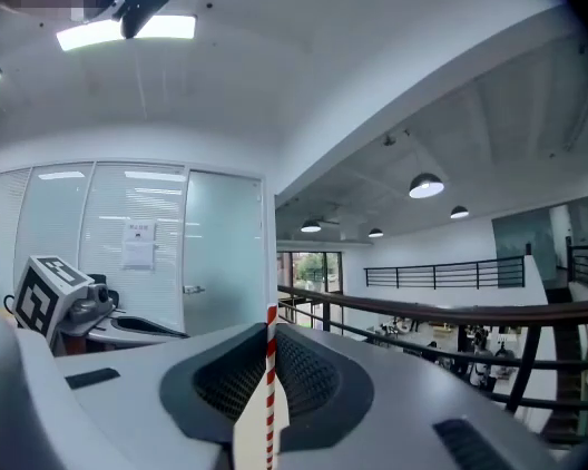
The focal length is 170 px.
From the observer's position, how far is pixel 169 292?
4.397ft

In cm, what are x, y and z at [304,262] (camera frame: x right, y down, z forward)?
(42.8, 108.0, 662.6)

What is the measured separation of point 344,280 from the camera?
283.99 inches

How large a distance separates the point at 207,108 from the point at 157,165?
1.110m

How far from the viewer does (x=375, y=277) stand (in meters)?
7.290

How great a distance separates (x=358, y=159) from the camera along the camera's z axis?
143.56 inches

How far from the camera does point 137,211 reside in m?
1.284

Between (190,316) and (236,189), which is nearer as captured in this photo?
(190,316)

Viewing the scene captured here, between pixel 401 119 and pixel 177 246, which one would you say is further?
pixel 177 246

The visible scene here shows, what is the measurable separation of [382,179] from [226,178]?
4.275 m

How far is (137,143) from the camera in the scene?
133.5 cm

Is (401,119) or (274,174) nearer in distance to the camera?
(401,119)

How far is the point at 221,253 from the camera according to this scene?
1.714 metres

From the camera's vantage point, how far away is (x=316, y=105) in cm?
148.1

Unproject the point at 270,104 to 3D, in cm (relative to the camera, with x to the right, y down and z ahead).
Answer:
(-31.8, -198.0, 218.3)

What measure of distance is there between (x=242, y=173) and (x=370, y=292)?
7.767 meters

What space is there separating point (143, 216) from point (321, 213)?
198.41 inches
